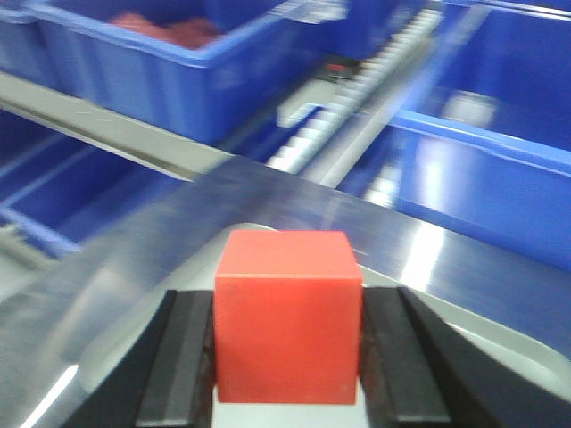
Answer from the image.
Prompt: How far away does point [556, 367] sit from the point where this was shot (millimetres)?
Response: roughly 358 millimeters

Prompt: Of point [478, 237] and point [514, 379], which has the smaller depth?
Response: point [514, 379]

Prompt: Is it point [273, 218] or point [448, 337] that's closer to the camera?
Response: point [448, 337]

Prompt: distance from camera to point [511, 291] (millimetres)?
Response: roughly 441 millimeters

